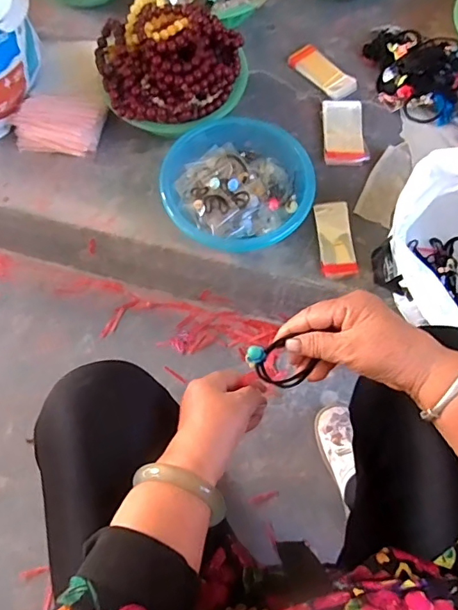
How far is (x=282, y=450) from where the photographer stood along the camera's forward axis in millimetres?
834

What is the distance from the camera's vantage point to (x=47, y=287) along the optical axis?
3.114 ft

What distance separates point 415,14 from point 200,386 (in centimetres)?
93.3

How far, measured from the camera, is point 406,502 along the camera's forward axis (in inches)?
16.51

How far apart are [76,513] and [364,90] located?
83.5 cm

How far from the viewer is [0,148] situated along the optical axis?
2.815ft

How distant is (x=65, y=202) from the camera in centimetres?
81.0

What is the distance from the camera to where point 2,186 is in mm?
833

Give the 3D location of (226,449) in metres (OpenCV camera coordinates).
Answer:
(-0.002, 0.116, 0.385)

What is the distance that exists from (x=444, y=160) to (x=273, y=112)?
1.084ft

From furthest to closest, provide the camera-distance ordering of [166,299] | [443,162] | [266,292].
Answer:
[166,299], [266,292], [443,162]

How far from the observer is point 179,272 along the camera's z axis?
86.1cm

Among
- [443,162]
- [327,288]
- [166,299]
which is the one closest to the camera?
[443,162]

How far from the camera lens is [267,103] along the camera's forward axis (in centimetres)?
89.0

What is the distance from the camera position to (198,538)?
1.131 ft

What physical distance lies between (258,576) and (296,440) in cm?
43.5

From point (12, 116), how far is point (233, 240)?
43.4cm

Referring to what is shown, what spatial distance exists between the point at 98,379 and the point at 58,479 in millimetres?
90

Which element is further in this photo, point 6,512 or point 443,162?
point 6,512

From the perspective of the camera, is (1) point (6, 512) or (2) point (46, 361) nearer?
(1) point (6, 512)

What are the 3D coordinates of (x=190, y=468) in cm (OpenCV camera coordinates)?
(-2.9, 12.6, 36.5)

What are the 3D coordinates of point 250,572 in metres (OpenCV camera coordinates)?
(0.019, 0.238, 0.416)

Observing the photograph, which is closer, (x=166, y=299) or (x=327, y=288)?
(x=327, y=288)
